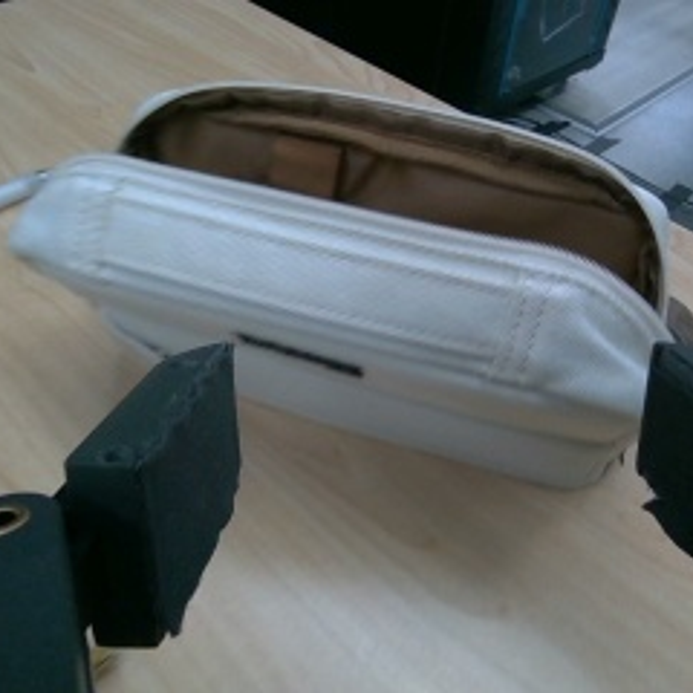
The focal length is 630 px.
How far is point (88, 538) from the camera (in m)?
0.07
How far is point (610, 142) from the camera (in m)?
1.69
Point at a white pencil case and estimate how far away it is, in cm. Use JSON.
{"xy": [417, 252], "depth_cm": 18.1}
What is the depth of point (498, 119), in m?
1.73
